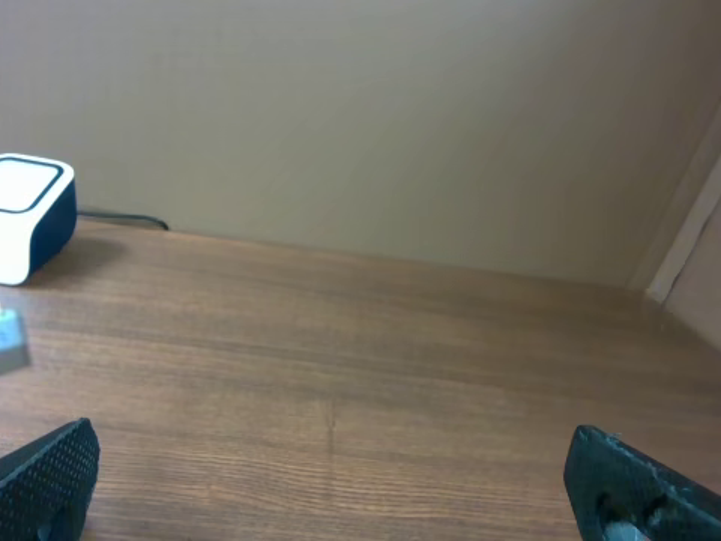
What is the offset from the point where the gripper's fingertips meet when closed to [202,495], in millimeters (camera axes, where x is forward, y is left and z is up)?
(191, 89, -100)

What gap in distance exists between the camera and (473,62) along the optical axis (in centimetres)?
56.9

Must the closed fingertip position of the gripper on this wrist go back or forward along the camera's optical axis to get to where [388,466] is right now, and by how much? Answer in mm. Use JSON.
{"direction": "forward", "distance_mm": 243}

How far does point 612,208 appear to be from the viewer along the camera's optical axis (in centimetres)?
67.4

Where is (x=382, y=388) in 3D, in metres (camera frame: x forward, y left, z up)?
(0.413, -0.018, -0.099)

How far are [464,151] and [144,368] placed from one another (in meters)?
0.45

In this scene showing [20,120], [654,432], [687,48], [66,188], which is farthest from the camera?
[687,48]

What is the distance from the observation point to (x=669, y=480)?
7.2cm

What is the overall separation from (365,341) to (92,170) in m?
0.39

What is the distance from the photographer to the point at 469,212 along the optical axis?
651mm

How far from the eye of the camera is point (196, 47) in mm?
524

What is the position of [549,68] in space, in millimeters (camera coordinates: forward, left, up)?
(583, -221, 238)

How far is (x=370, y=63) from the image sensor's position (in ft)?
1.82

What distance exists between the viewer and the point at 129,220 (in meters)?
0.60

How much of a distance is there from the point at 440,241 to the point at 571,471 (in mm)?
578

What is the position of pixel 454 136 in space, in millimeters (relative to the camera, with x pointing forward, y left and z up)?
(604, -114, 165)

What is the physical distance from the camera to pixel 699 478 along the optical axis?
0.40m

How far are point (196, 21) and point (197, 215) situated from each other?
8.77 inches

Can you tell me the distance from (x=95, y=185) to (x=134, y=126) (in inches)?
3.59

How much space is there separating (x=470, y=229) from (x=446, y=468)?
1.247 feet

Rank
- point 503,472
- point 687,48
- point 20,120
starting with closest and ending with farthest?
point 503,472 → point 20,120 → point 687,48

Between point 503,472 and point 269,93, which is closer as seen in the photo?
point 503,472

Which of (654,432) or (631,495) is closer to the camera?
(631,495)

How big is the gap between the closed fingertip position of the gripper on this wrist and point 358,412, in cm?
29.5

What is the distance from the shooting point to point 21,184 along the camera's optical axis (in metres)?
0.46

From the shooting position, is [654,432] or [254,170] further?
[254,170]

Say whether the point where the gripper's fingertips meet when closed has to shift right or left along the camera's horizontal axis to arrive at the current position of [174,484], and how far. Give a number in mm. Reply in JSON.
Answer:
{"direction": "left", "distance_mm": 106}
